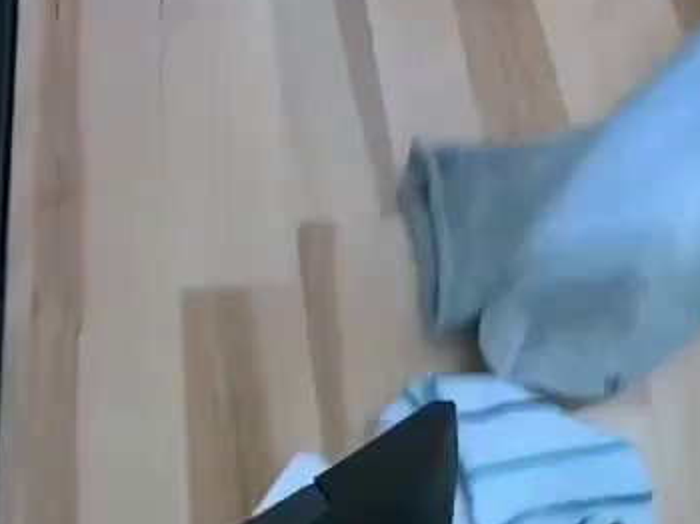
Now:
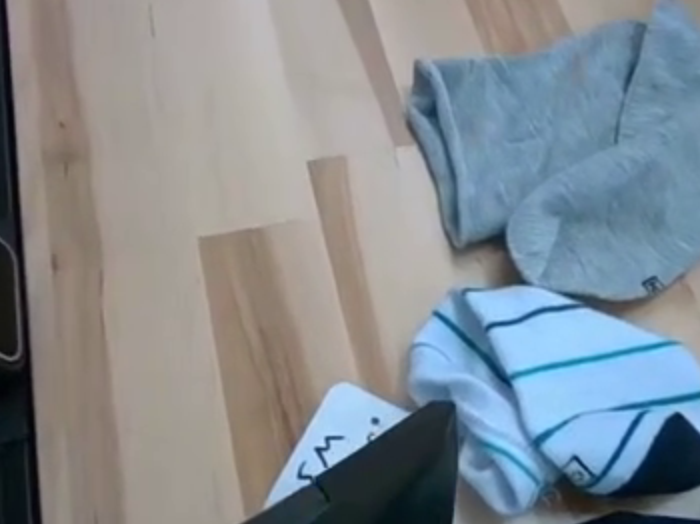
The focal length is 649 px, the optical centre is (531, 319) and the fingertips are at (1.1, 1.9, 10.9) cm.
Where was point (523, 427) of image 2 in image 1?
[472, 522]
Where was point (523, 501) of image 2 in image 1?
out of view
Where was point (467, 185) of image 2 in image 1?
[448, 271]
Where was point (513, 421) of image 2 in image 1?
[464, 514]
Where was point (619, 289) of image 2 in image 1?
[580, 384]
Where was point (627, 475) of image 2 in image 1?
out of view
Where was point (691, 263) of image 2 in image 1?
[653, 363]
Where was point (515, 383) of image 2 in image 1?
[470, 479]
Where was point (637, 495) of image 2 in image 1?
out of view
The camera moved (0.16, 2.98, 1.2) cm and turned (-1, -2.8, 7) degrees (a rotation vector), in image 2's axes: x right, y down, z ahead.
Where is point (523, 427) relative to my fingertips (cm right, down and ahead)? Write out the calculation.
In image 1: (472, 522)
Lens distortion: small
With the camera's turn undone = (472, 522) rotated by (1, 2.8, -7) degrees = (528, 513)
Shift in y = 513 - 427 = 86 px
Pixels from centre = 513 - 319 = 194 px
Depth = (focal length * move down - pixels from centre * move ahead) / shift = (649 * 2.98 - 194 * 1.2) / 86 = (1934.02 - 232.8) / 86 = 1701.22 / 86 = 19.8 cm
Right of the camera = (x - centre x) * depth / focal length = (523 - 531) * 19.8 / 649 = -0.2 cm
Down from the camera = (y - centre y) * depth / focal length = (427 - 319) * 19.8 / 649 = 3.3 cm
Offset = (right, down, depth) - fingertips = (-0.2, 3.3, 19.8) - (1.1, 1.9, 10.9) = (-1.3, 1.4, 8.9) cm
Would closing now pinch that exact spot? no
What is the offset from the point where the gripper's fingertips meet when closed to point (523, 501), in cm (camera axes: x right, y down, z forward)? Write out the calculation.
In image 1: out of view, so can't triangulate
Depth ~ 18.9 cm
Right of the camera = (x - centre x) * depth / focal length = (523 - 531) * 18.9 / 649 = -0.2 cm
Down from the camera = (y - centre y) * depth / focal length = (501 - 319) * 18.9 / 649 = 5.3 cm
Offset = (right, down, depth) - fingertips = (-0.2, 5.3, 18.9) - (1.1, 1.9, 10.9) = (-1.3, 3.4, 8.0) cm
Would closing now pinch that exact spot? no
